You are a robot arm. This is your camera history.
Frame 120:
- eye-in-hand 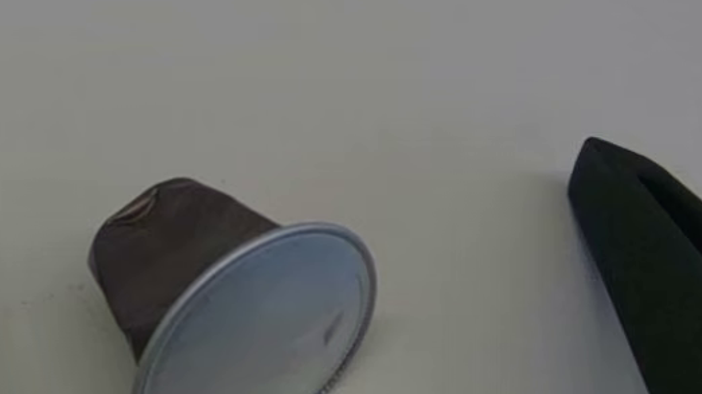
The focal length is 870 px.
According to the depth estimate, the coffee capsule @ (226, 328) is 4 inches from the camera.
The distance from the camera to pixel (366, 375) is 5 inches.
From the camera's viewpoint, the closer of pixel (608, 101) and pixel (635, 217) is pixel (635, 217).
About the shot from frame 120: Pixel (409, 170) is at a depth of 6 inches.
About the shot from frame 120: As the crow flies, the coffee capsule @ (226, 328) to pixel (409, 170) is 2 inches.
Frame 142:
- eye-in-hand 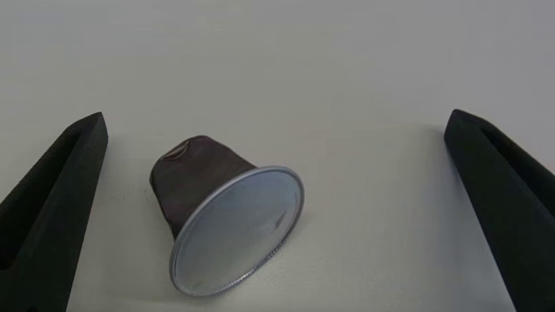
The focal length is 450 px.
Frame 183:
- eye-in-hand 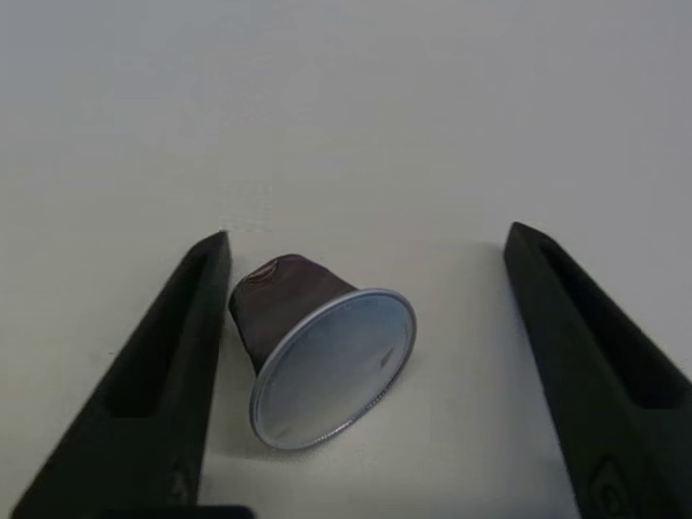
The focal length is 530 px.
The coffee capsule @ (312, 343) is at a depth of 3 inches.
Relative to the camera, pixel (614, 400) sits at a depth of 3 inches.
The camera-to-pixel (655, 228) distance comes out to 5 inches.
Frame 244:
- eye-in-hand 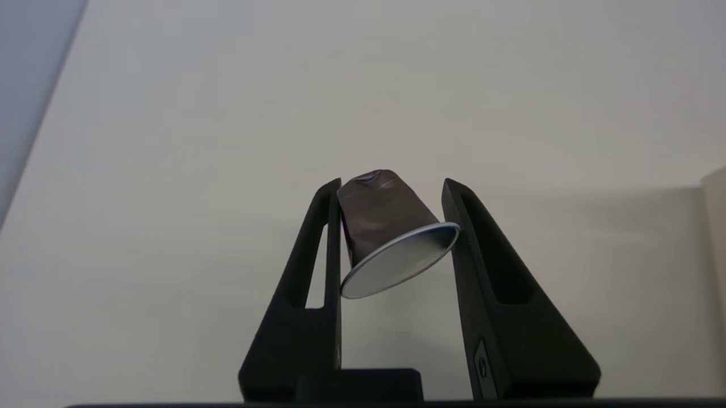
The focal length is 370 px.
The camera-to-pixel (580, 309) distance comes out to 6 inches.
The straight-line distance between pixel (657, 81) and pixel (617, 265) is 4 inches.
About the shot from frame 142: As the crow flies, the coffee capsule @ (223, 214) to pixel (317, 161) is 2 inches.
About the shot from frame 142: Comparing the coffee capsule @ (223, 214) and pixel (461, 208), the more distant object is pixel (461, 208).
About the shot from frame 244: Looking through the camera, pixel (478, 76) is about 7 inches away.
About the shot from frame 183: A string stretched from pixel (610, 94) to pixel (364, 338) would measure 4 inches.
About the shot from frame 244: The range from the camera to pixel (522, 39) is 7 inches.
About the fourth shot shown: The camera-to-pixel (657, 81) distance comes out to 7 inches.
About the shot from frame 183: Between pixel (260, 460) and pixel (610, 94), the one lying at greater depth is pixel (610, 94).
